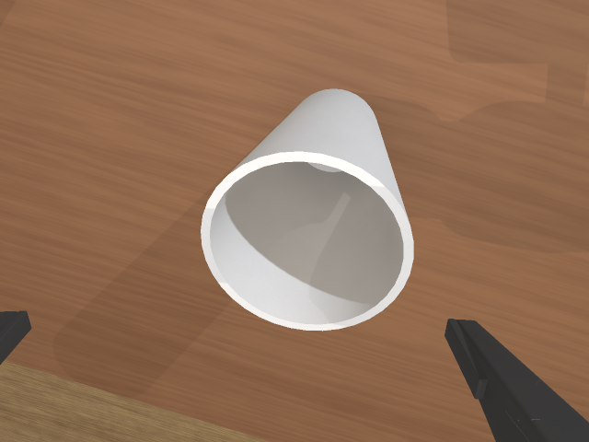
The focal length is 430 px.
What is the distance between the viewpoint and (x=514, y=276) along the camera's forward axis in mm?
259

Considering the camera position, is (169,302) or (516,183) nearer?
(516,183)

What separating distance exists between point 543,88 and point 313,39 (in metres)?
0.11

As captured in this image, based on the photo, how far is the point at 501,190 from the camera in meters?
0.23

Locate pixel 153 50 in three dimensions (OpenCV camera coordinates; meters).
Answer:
(-0.074, -0.089, 0.225)

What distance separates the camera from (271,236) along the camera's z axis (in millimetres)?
181

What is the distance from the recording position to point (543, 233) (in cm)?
24.2

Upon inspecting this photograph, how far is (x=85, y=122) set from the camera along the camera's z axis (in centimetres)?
25.3

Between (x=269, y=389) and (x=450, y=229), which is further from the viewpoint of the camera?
(x=269, y=389)

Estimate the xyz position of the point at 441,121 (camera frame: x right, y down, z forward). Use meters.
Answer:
(0.075, -0.051, 0.219)

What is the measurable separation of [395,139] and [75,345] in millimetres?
309

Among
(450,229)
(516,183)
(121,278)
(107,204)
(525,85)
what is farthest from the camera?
(121,278)

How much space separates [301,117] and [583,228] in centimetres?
17.7

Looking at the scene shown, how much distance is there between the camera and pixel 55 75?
0.789 ft

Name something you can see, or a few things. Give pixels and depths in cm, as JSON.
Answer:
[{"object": "cup", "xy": [312, 220], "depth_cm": 20.2}]

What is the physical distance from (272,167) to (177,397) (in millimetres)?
266

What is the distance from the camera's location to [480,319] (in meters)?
0.28

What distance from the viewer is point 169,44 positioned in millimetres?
222
